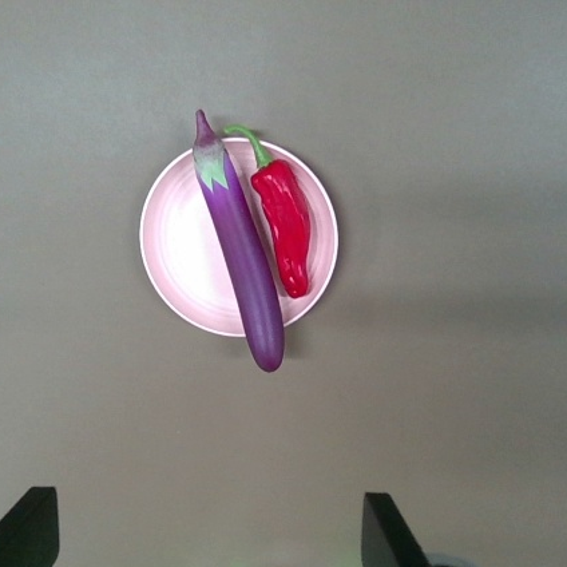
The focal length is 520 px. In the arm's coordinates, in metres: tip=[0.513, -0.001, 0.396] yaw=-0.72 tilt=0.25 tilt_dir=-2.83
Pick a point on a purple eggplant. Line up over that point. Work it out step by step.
Purple eggplant: at (234, 226)
Going straight down, the gripper lands at: (280, 279)
Offset right in the picture ~ -0.040 m
Offset up in the picture ~ 0.055 m
Picture right, in the arm's axes = (cos(yaw), sin(yaw)) = (cos(-0.72), sin(-0.72)) = (0.752, -0.659)
Picture up, in the arm's axes = (-sin(yaw), cos(yaw)) = (0.659, 0.752)
Move = offset right * picture right + offset up * picture up = -0.040 * (0.752, -0.659) + 0.055 * (0.659, 0.752) = (0.006, 0.068) m
Goal = tip + move = (0.513, -0.001) + (0.006, 0.068) = (0.519, 0.067) m
Distance to move = sqrt(0.006**2 + 0.068**2) = 0.068 m
Lined up before the move (within 0.02 m)? 0.068 >= 0.02, so no
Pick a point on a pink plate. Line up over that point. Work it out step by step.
Pink plate: at (181, 253)
Going straight down, the gripper lands at: (280, 279)
Offset right in the picture ~ -0.104 m
Offset up in the picture ~ 0.023 m
Picture right, in the arm's axes = (cos(yaw), sin(yaw)) = (cos(-0.72), sin(-0.72)) = (0.752, -0.659)
Picture up, in the arm's axes = (-sin(yaw), cos(yaw)) = (0.659, 0.752)
Move = offset right * picture right + offset up * picture up = -0.104 * (0.752, -0.659) + 0.023 * (0.659, 0.752) = (-0.063, 0.086) m
Goal = tip + move = (0.513, -0.001) + (-0.063, 0.086) = (0.450, 0.085) m
Distance to move = sqrt((-0.063)**2 + 0.086**2) = 0.107 m
Lined up before the move (within 0.02 m)? 0.107 >= 0.02, so no
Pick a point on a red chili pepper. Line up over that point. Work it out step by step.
Red chili pepper: at (273, 181)
Going straight down, the gripper lands at: (280, 279)
Offset right in the picture ~ -0.006 m
Offset up in the picture ~ 0.095 m
Picture right, in the arm's axes = (cos(yaw), sin(yaw)) = (cos(-0.72), sin(-0.72)) = (0.752, -0.659)
Picture up, in the arm's axes = (-sin(yaw), cos(yaw)) = (0.659, 0.752)
Move = offset right * picture right + offset up * picture up = -0.006 * (0.752, -0.659) + 0.095 * (0.659, 0.752) = (0.058, 0.075) m
Goal = tip + move = (0.513, -0.001) + (0.058, 0.075) = (0.571, 0.074) m
Distance to move = sqrt(0.058**2 + 0.075**2) = 0.095 m
Lined up before the move (within 0.02 m)? 0.095 >= 0.02, so no
